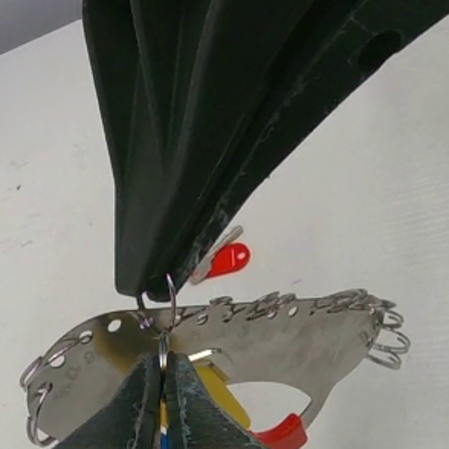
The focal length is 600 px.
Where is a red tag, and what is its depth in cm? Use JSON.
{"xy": [232, 257], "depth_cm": 41.9}
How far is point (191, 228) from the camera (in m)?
0.139
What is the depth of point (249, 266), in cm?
41.1
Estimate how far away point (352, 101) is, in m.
0.429
